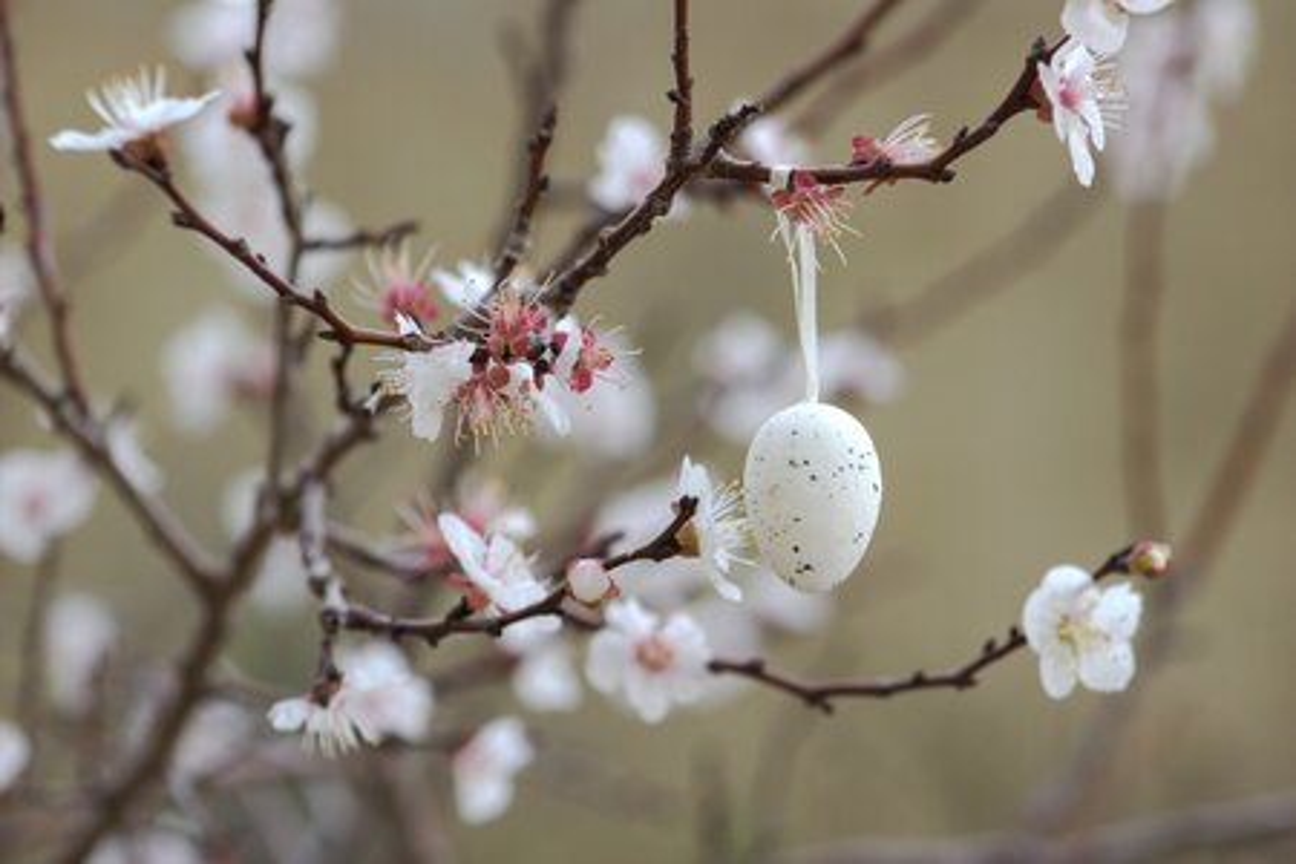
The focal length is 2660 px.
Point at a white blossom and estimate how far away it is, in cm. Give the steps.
Position in the image: (133, 113)
Endpoints: (50, 142), (217, 93)
Apparent size = √((217 − 50)² + (142 − 93)²) = 174 px
Actual size ≈ 3.5 cm
Distance from the camera = focal length × actual size ÷ apparent size = 2660 × 3.5 ÷ 174 = 53.5 cm
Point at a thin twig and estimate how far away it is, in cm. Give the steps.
Position in the image: (908, 681)
Endpoints: (712, 672), (1130, 571)
Apparent size = √((1130 − 712)² + (672 − 571)²) = 430 px
Actual size ≈ 9.1 cm
Distance from the camera = focal length × actual size ÷ apparent size = 2660 × 9.1 ÷ 430 = 56.3 cm
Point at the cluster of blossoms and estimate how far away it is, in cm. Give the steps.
Position in the image: (502, 370)
Endpoints: (390, 393), (609, 344)
Apparent size = √((609 − 390)² + (393 − 344)²) = 224 px
Actual size ≈ 4.1 cm
Distance from the camera = focal length × actual size ÷ apparent size = 2660 × 4.1 ÷ 224 = 48.7 cm
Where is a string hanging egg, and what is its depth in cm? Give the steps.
Position in the image: (810, 433)
Endpoints: (799, 174), (816, 588)
Apparent size = √((816 − 799)² + (588 − 174)²) = 414 px
Actual size ≈ 7.4 cm
Distance from the camera = focal length × actual size ÷ apparent size = 2660 × 7.4 ÷ 414 = 47.5 cm
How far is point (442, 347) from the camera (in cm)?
47.9
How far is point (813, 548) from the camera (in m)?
0.473
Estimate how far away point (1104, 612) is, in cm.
55.1
